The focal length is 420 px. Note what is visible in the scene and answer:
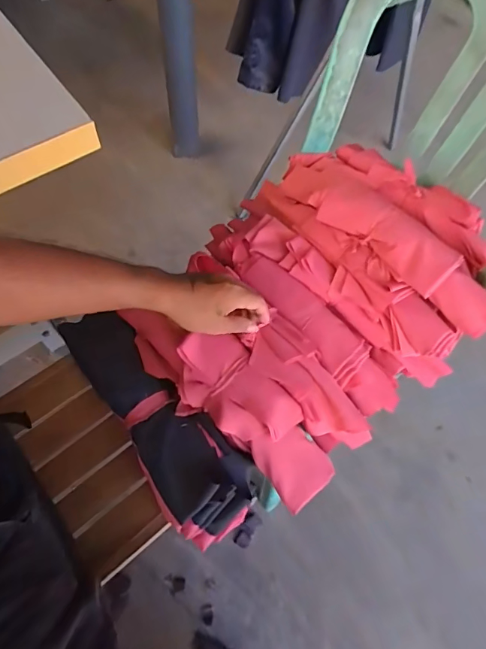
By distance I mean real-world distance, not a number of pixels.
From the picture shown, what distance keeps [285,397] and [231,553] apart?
0.519 meters

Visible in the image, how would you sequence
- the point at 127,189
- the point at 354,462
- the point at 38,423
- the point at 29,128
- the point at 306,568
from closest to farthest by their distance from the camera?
the point at 29,128 → the point at 38,423 → the point at 306,568 → the point at 354,462 → the point at 127,189

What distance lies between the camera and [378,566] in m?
0.894

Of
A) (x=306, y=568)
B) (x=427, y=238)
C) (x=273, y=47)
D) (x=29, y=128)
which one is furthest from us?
(x=273, y=47)

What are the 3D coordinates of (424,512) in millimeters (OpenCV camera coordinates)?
(387, 394, 944)

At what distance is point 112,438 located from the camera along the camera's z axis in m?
0.601

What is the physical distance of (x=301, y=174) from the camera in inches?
26.39

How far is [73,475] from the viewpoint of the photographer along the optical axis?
58.4 cm

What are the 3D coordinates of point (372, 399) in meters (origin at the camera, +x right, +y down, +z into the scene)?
(0.177, 0.098, 0.589)

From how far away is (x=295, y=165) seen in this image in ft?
2.192

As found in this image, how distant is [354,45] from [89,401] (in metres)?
0.622

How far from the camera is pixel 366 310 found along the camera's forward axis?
590mm

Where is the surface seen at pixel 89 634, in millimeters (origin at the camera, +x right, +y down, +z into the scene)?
(-134, 264, 384)

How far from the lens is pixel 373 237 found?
1.868 ft

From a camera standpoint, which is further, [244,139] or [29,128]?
[244,139]

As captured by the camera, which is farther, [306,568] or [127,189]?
[127,189]

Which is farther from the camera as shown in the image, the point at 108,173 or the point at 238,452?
the point at 108,173

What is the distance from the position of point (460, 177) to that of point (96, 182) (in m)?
1.246

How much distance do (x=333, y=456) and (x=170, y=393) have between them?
22.54 inches

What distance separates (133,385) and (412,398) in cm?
76.1

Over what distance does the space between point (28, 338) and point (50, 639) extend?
666 millimetres

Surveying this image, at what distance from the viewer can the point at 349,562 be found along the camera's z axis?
899mm

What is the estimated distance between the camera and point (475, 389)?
1065mm
